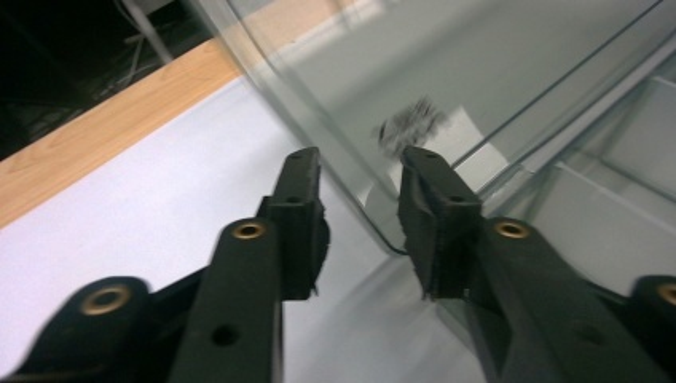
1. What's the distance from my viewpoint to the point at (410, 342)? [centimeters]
about 11.8 centimeters
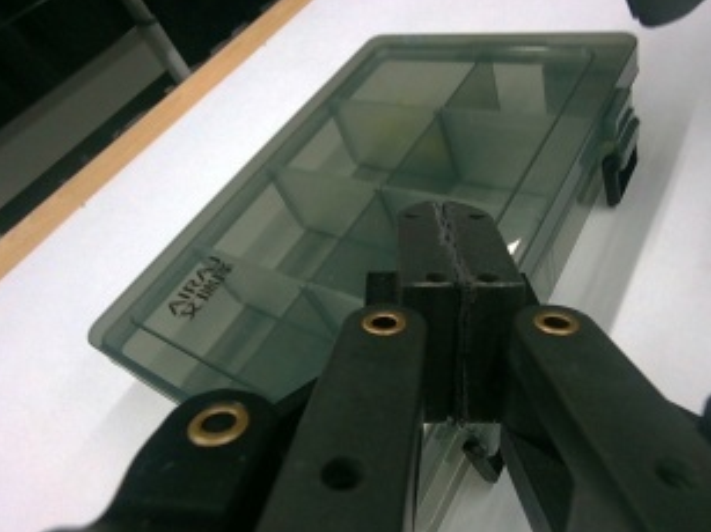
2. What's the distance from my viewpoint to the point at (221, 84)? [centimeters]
about 41.1 centimeters
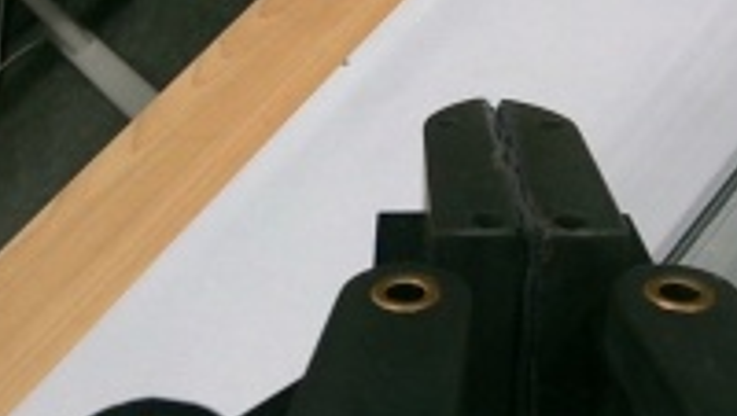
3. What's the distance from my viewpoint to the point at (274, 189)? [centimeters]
about 30.4 centimeters
